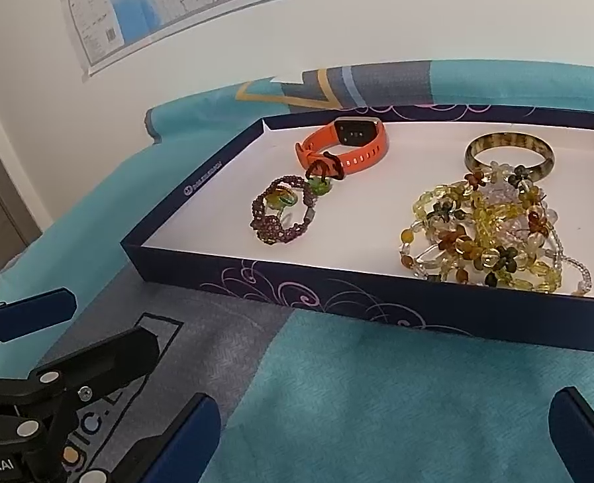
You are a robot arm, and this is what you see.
Prompt: Tell me the distance from the viewpoint to the spot at x=489, y=384. Report lengths in cm.
Response: 13.3

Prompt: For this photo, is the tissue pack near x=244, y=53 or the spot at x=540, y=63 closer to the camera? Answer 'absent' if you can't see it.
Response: absent

Prompt: At which pixel can you see a dark blue shallow box, and how far away, in cm? Answer 'absent' if you can't see it.
Response: x=379, y=299, 16.3 centimetres

